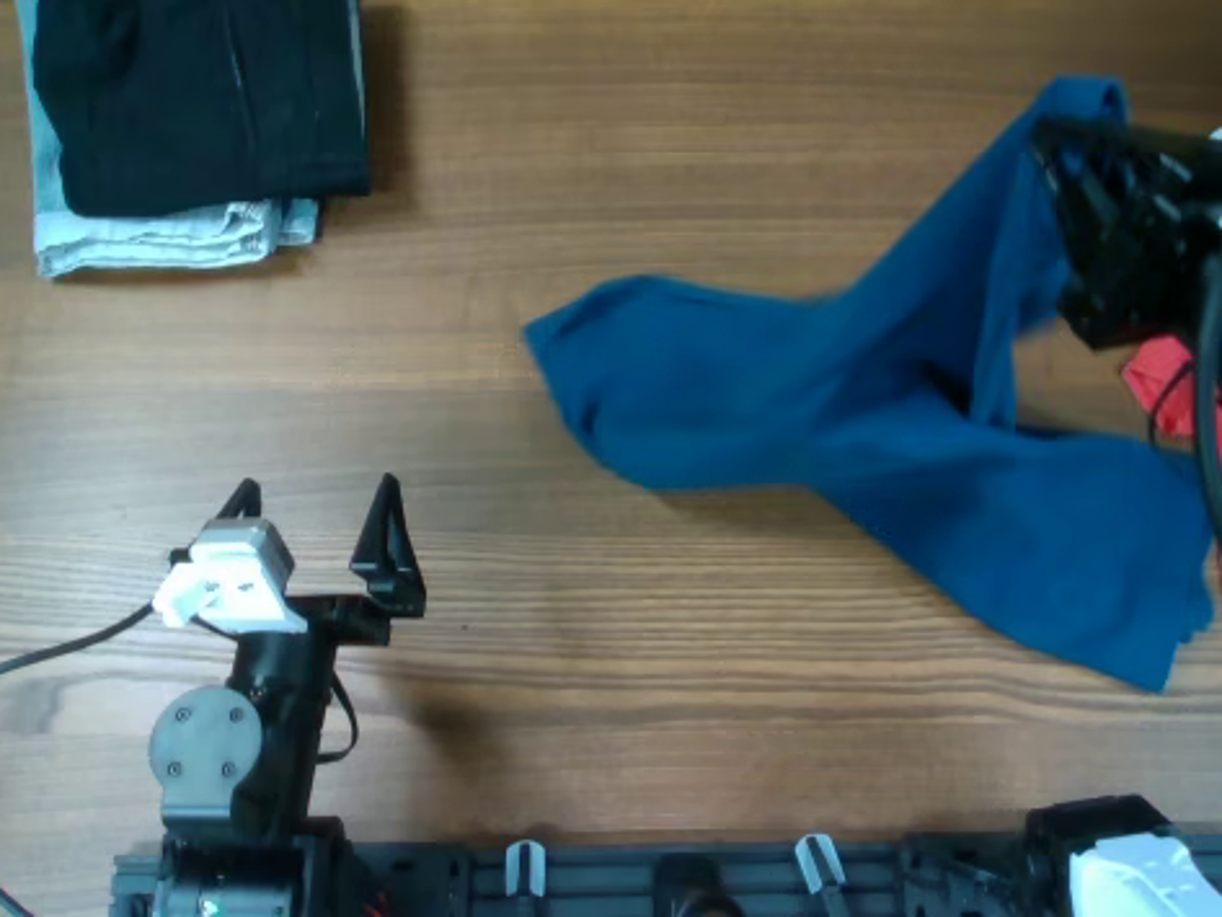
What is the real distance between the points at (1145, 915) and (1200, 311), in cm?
34.6
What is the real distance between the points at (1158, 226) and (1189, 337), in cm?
5.0
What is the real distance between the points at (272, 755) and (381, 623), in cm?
12.6
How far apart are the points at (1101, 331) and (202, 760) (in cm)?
46.2
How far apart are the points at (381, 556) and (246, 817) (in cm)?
16.0
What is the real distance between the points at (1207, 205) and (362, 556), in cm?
47.9
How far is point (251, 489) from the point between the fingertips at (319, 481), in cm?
4.7
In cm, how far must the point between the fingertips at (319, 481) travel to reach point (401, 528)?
6.4
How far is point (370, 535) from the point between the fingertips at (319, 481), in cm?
7.6
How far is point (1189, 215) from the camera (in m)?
0.403
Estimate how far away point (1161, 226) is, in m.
0.407
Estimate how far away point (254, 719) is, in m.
0.595
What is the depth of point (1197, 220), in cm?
40.9
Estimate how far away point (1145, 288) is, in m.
0.426
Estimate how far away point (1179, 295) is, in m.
0.431
